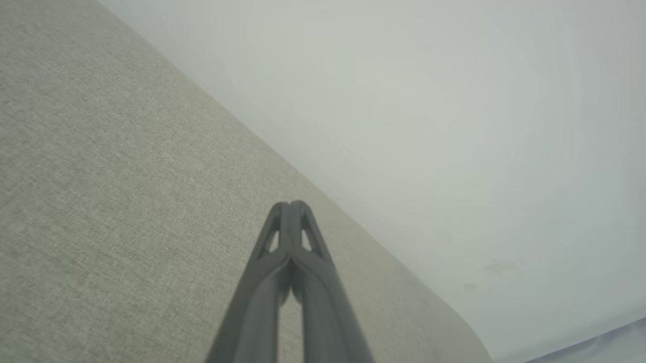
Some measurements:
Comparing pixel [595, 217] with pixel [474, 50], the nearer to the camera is pixel [474, 50].
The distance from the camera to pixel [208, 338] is 188 millimetres.
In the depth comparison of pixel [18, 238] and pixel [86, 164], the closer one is pixel [18, 238].
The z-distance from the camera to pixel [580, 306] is 898 millimetres.
